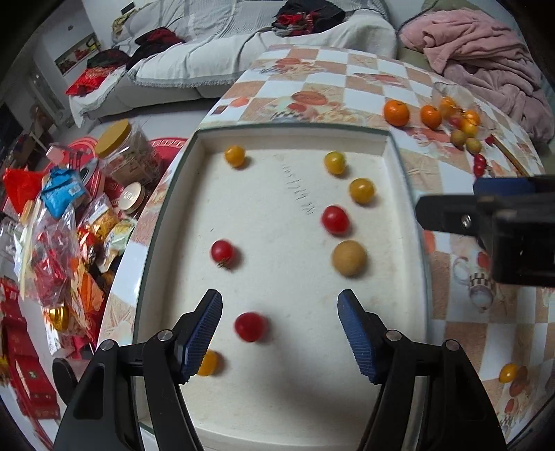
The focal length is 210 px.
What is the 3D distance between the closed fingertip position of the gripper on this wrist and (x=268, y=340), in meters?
0.043

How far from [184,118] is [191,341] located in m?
1.509

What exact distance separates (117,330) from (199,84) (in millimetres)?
1148

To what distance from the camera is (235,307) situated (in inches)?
6.10

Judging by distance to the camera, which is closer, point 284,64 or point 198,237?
point 198,237

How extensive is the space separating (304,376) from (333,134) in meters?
0.218

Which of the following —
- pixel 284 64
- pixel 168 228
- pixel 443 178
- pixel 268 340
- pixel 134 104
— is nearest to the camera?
pixel 268 340

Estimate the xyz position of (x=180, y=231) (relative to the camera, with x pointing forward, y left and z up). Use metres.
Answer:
(0.185, 0.092, 0.005)

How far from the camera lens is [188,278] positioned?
16.8 cm

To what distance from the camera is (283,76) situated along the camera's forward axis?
300 millimetres

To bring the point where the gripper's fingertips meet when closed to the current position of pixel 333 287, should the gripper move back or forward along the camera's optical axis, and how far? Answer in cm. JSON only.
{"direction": "forward", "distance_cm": 2.5}

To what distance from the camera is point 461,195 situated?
0.227 ft

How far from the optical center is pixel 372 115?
240mm

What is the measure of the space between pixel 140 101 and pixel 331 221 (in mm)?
1695

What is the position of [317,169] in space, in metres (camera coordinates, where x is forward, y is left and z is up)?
(0.202, -0.037, 0.067)

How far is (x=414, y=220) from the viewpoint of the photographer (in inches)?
5.63

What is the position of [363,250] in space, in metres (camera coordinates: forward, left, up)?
(0.144, -0.060, -0.010)

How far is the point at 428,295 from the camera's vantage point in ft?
0.388

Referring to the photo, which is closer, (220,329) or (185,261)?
(220,329)

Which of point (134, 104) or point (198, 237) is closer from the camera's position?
point (198, 237)

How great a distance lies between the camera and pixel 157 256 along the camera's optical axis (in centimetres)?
15.4

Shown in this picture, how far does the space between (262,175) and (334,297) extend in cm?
13.1

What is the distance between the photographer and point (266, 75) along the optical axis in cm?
30.7

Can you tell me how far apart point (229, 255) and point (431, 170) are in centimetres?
23.9

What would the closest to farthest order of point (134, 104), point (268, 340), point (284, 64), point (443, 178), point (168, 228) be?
point (268, 340) → point (168, 228) → point (443, 178) → point (284, 64) → point (134, 104)

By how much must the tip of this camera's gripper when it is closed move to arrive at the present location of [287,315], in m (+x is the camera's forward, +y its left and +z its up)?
(0.019, -0.006, -0.023)

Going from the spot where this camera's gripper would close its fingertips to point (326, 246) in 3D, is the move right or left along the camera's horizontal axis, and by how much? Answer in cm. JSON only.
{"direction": "right", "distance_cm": 3.8}
